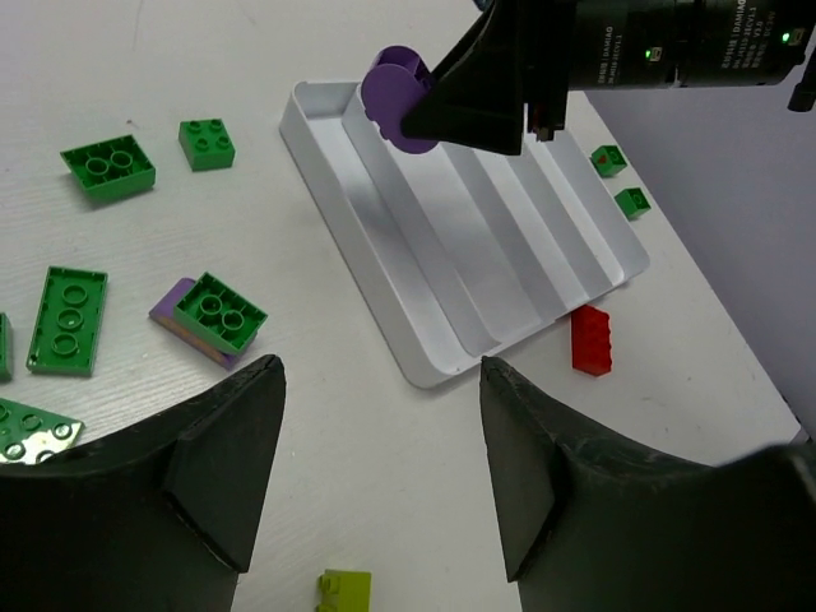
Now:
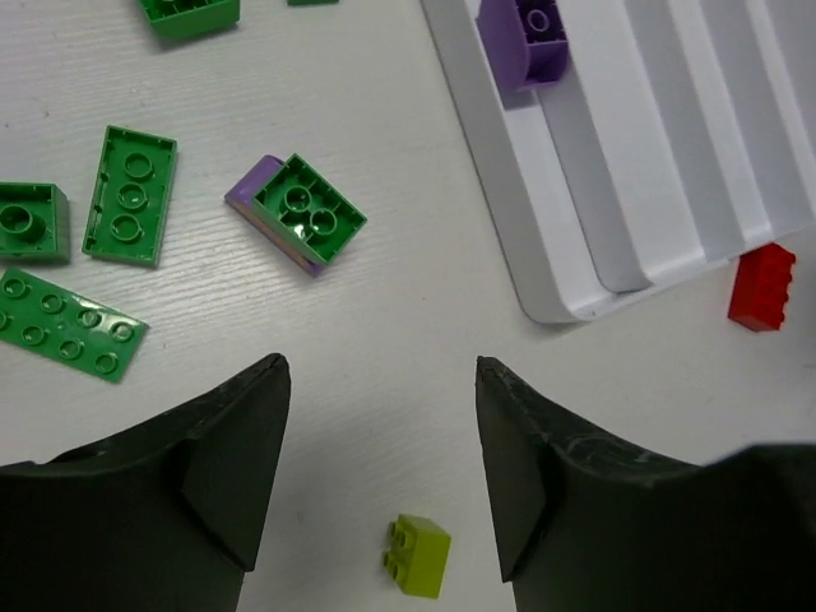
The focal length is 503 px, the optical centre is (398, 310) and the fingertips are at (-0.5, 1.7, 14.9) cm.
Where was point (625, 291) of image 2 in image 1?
[484, 353]
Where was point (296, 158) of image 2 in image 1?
[207, 275]
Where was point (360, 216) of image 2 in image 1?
[262, 313]
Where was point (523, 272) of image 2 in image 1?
[402, 349]
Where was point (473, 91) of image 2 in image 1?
[341, 219]
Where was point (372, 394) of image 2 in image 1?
[288, 464]
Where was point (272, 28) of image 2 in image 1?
[180, 188]
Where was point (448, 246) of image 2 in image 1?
[337, 336]
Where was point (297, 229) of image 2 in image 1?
[212, 327]
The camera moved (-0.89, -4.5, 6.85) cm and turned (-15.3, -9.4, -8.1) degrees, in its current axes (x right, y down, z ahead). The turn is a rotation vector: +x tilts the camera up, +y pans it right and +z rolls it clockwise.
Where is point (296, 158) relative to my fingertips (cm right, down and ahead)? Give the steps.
Same point in image 1: (207, 275)
Lens distortion: small
Without the rotation = (207, 275) rotated by (15.3, 9.4, 8.1) degrees = (305, 117)
Shift in y = 117 − 158 = -41 px
Pixels from centre = 117 − 310 = -193 px
Depth = (focal length × move down − pixels from centre × move ahead) ÷ shift = (503 × (-4.5) − (-193) × 6.85) ÷ (-41) = (-2263.5 − (-1322.05)) ÷ (-41) = -941.45 ÷ (-41) = 23.0 cm
Right of the camera = (x − centre x) × depth ÷ focal length = (296 − 398) × 23.0 ÷ 503 = -4.7 cm
Down from the camera = (y − centre y) × depth ÷ focal length = (158 − 310) × 23.0 ÷ 503 = -7.0 cm
Offset = (right, down, depth) − fingertips = (-4.7, -7.0, 23.0) − (-0.5, 1.7, 14.9) = (-4.2, -8.7, 8.1) cm
Between the fingers? no
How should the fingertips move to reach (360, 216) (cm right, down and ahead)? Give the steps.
Same point in image 1: (262, 313)
Lens distortion: small
Without the rotation = (262, 313) rotated by (15.3, 9.4, 8.1) degrees = (355, 164)
Shift in y = 164 − 216 = -52 px
Pixels from centre = 164 − 310 = -146 px
Depth = (focal length × move down − pixels from centre × move ahead) ÷ shift = (503 × (-4.5) − (-146) × 6.85) ÷ (-52) = (-2263.5 − (-1000.1)) ÷ (-52) = -1263.4 ÷ (-52) = 24.3 cm
Right of the camera = (x − centre x) × depth ÷ focal length = (360 − 398) × 24.3 ÷ 503 = -1.8 cm
Down from the camera = (y − centre y) × depth ÷ focal length = (216 − 310) × 24.3 ÷ 503 = -4.5 cm
Offset = (right, down, depth) − fingertips = (-1.8, -4.5, 24.3) − (-0.5, 1.7, 14.9) = (-1.3, -6.2, 9.4) cm
Between the fingers? no
